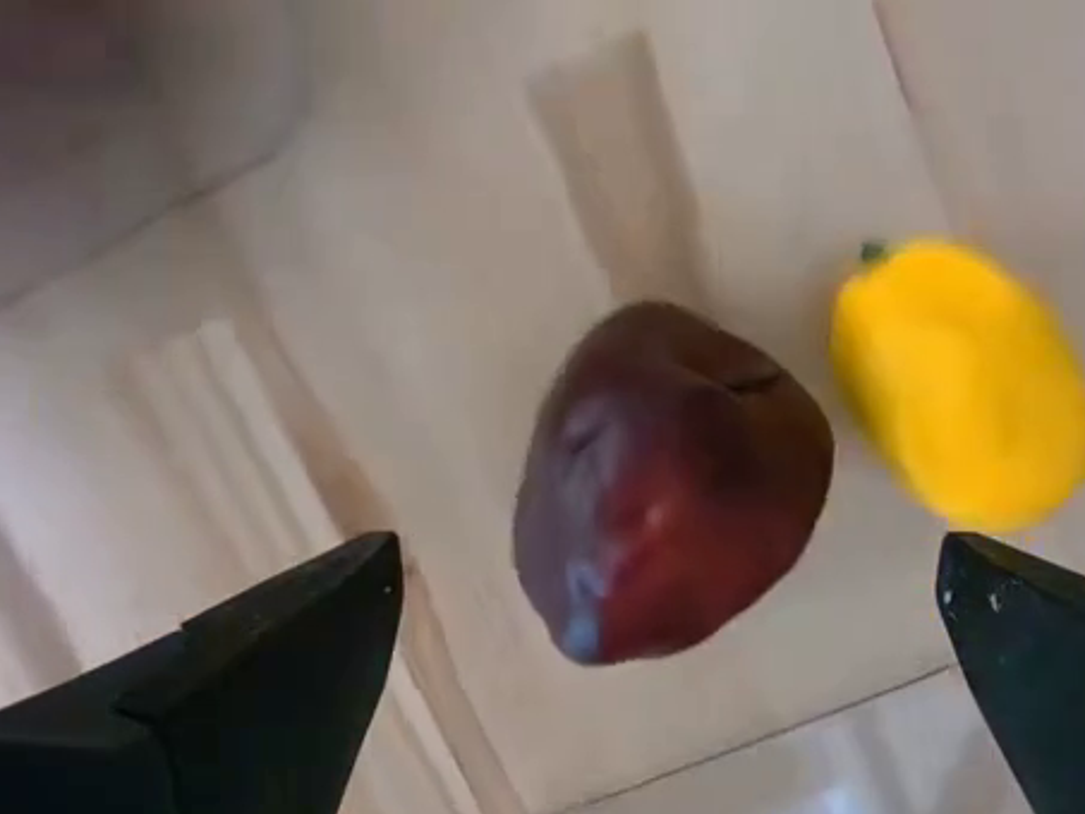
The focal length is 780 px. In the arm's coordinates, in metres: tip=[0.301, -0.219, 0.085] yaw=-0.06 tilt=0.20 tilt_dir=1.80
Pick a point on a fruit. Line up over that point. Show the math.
Fruit: at (681, 446)
Going straight down, the gripper lands at: (675, 511)
Gap right in the picture: about 0.001 m
Gap up in the picture: about 0.012 m
Picture right, in the arm's axes = (cos(yaw), sin(yaw)) = (cos(-0.06), sin(-0.06)) = (0.998, -0.060)
Picture up, in the arm's axes = (-sin(yaw), cos(yaw)) = (0.060, 0.998)
Move = gap right * picture right + gap up * picture up = 0.001 * (0.998, -0.060) + 0.012 * (0.060, 0.998) = (0.002, 0.012) m
Target = tip + move = (0.301, -0.219) + (0.002, 0.012) = (0.303, -0.207) m
Distance to move = sqrt(0.002^2 + 0.012^2) = 0.012 m
Lined up already (within 0.02 m)? 0.012 < 0.02, so yes
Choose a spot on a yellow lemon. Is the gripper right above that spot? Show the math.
Yellow lemon: at (973, 396)
Going straight down, the gripper lands at: (675, 511)
Gap right in the picture: about 0.060 m
Gap up in the picture: about 0.020 m
Picture right, in the arm's axes = (cos(yaw), sin(yaw)) = (cos(-0.06), sin(-0.06)) = (0.998, -0.060)
Picture up, in the arm's axes = (-sin(yaw), cos(yaw)) = (0.060, 0.998)
Move = gap right * picture right + gap up * picture up = 0.060 * (0.998, -0.060) + 0.020 * (0.060, 0.998) = (0.061, 0.016) m
Target = tip + move = (0.301, -0.219) + (0.061, 0.016) = (0.362, -0.203) m
Distance to move = sqrt(0.061^2 + 0.016^2) = 0.063 m
Lined up (within 0.02 m)? 0.063 >= 0.02, so no
